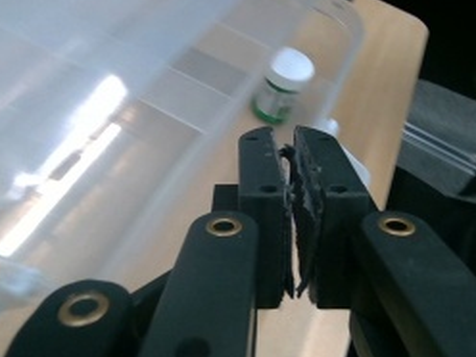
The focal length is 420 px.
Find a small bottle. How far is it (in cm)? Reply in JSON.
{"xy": [290, 70], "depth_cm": 33.8}
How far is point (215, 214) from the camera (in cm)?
8.2
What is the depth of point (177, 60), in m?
0.399
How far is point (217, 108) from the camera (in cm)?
37.4
